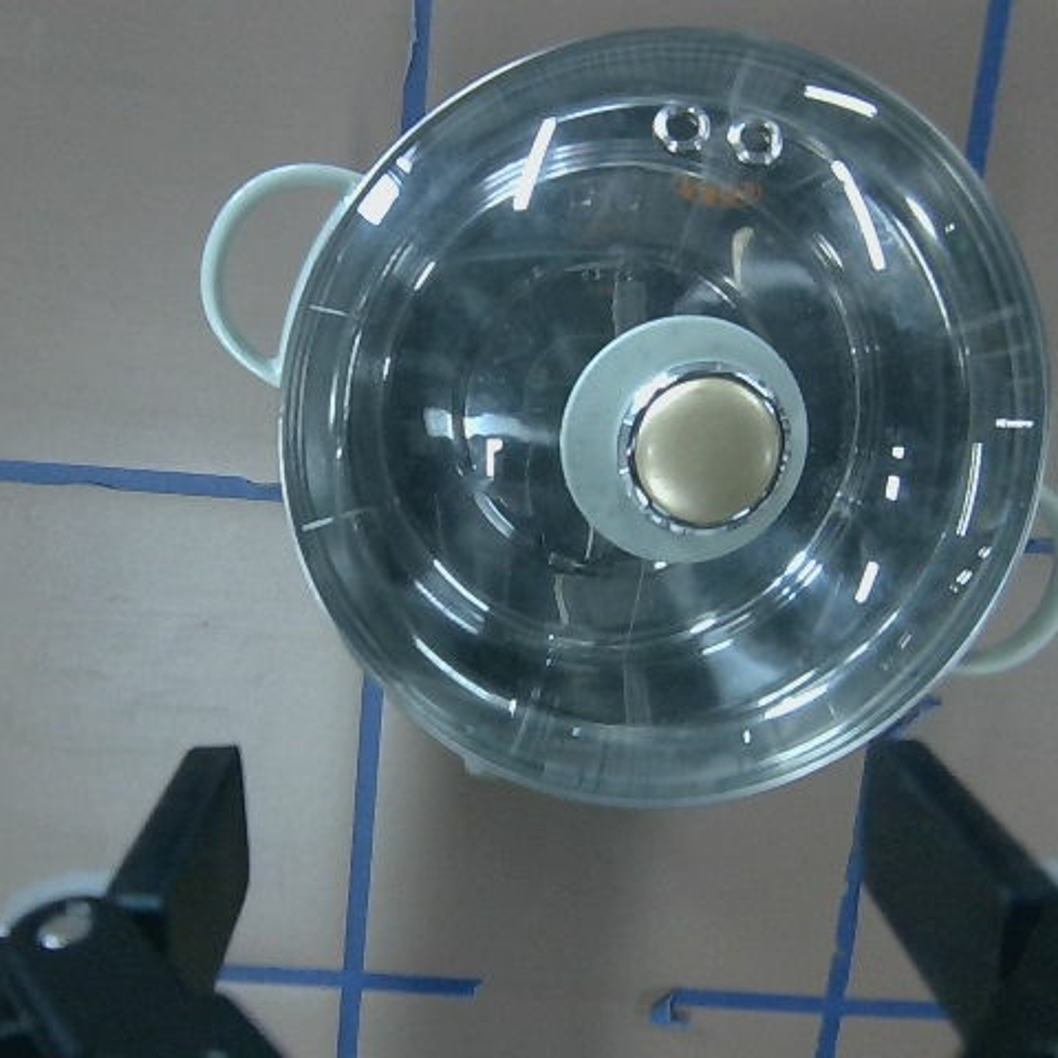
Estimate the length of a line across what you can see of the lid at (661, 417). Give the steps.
Physical size: about 23.6 cm
Edge pixels: (285, 417), (1043, 417)
Apparent size = 1043 - 285 = 758 px
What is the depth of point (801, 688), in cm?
35.0
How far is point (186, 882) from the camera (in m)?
0.12
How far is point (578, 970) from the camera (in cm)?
50.4
